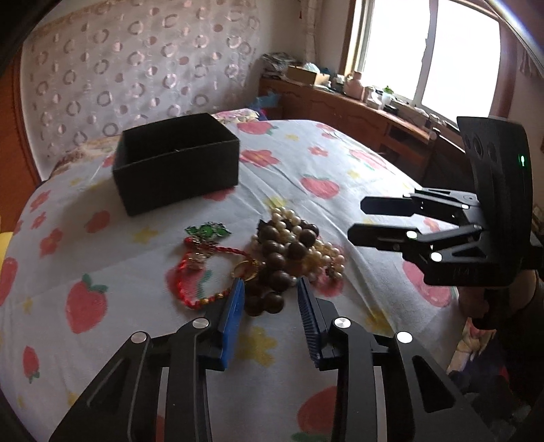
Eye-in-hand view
Give me the range from the camera to the point at (290,317). I need it in millimeters. 134
What's the camera depth reading for the point at (311,130)? I need it in millimeters. 410
How much distance lies between the point at (311,130) and the point at (424,278), point to point? I need it in millimeters. 399
Not the pixel distance, the real one: how far is the point at (182,65) from the point at (290,317)? I need it in millimeters. 2139
Between the point at (357,283) and the point at (182,65), which is nearer the lens? point at (357,283)
In three-dimensional space, how far apart are the point at (351,325) and the point at (357,283)? I need it in millimeters. 94
Compute the depth of the point at (173,322) in camera coordinates. I need it in millimeters. 120
